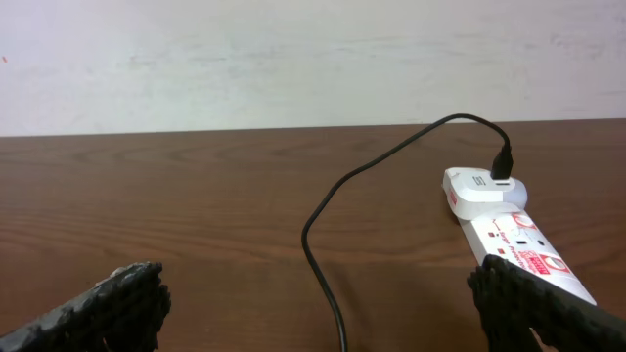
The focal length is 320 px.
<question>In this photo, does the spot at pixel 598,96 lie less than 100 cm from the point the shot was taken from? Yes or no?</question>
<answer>Yes.</answer>
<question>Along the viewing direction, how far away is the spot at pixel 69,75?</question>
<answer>61.1 cm.</answer>
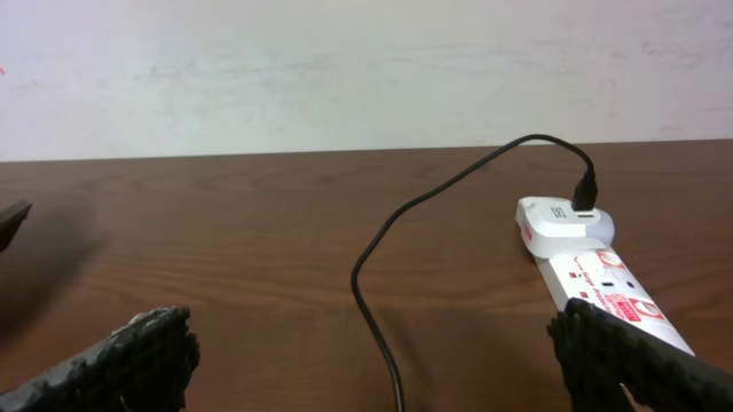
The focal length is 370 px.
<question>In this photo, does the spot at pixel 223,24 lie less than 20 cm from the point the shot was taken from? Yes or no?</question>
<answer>No.</answer>
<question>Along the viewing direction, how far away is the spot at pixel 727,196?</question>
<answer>41.2 cm.</answer>
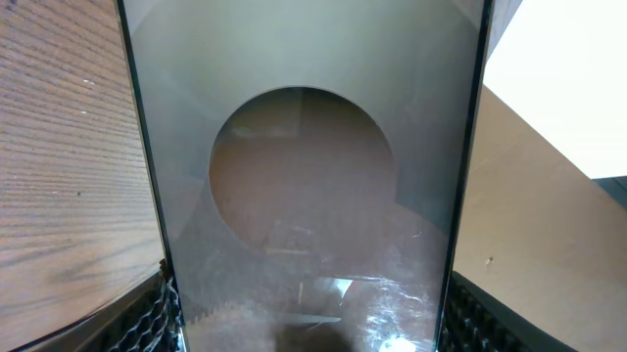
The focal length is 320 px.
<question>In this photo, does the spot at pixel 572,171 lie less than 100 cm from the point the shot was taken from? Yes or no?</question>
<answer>Yes.</answer>
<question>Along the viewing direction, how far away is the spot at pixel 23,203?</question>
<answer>16.1 cm.</answer>
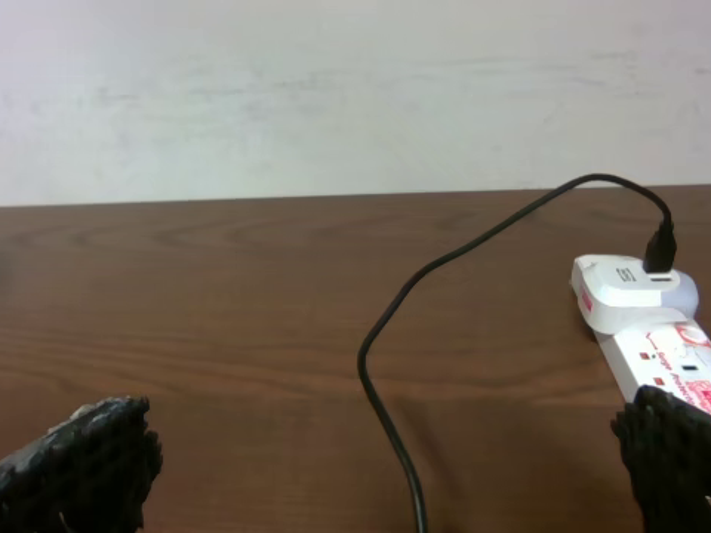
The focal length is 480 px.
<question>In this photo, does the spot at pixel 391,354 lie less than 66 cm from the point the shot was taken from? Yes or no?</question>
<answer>Yes.</answer>
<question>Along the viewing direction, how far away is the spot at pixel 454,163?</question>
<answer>58.9 cm.</answer>
